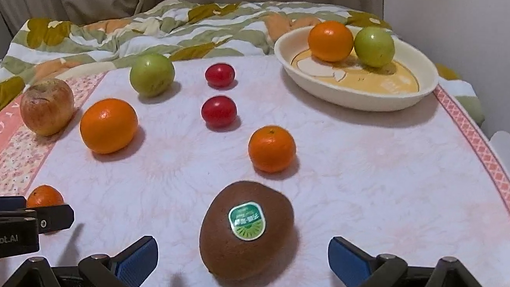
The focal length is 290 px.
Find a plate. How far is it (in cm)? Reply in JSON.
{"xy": [292, 43], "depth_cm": 34.9}
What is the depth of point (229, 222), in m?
0.142
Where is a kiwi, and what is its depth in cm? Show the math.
Pixel: (247, 227)
Edge pixels: (204, 216), (283, 248)
Apparent size = sqrt((283 - 204)^2 + (248 - 216)^2) = 85 px
True size ≈ 4.4 cm
Distance from the camera = focal length * true size / apparent size = 290 * 4.4 / 85 = 15.0 cm
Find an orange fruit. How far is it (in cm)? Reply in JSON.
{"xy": [109, 124], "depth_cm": 24.1}
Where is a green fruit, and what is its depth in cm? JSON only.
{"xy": [152, 73], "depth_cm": 30.0}
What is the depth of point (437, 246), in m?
0.169
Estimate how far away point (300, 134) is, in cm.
26.1
